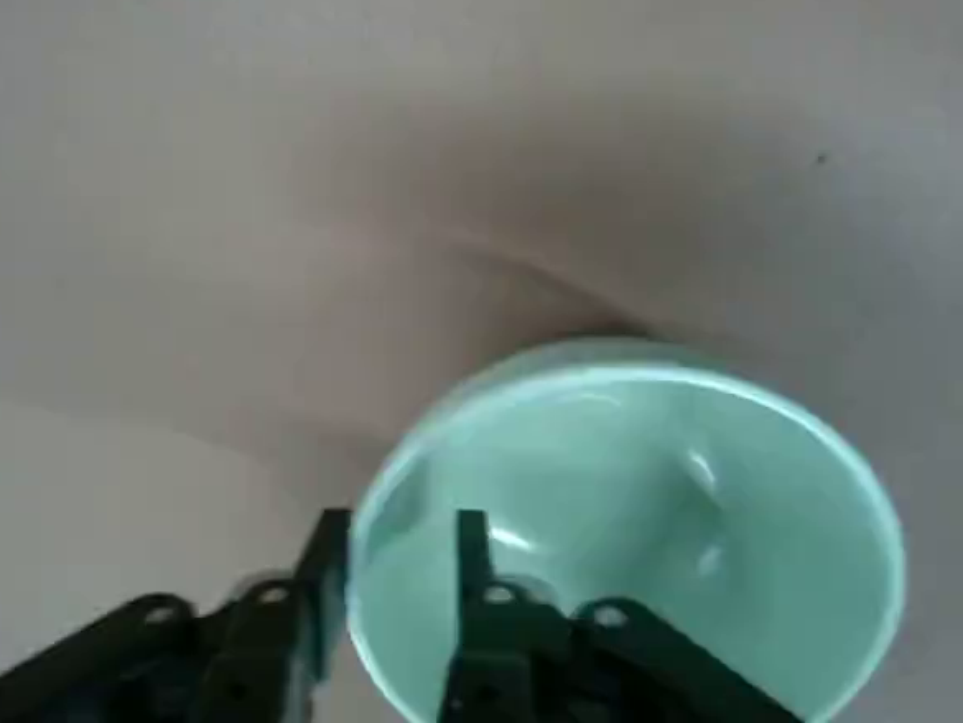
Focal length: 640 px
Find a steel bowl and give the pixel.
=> Not in frame
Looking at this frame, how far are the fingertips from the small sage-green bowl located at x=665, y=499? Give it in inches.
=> 3 inches
